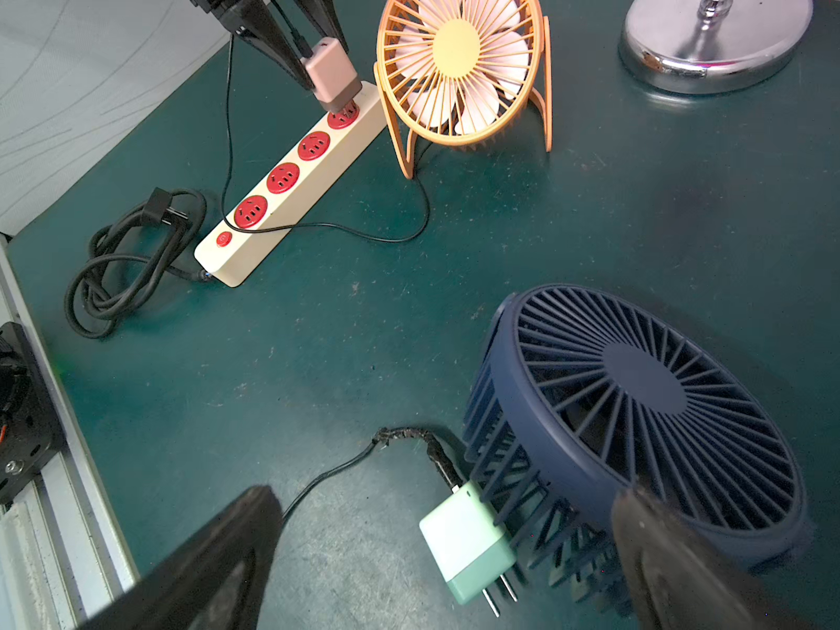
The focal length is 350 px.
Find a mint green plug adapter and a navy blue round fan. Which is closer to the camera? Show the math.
Mint green plug adapter: pixel (468, 543), depth ≈ 20.2 cm
Navy blue round fan: pixel (615, 410), depth ≈ 14.2 cm
Compare the depths: 14.2 < 20.2
Closer to the camera: navy blue round fan
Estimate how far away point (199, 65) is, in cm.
58.5
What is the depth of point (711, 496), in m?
0.125
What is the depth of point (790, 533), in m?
0.118
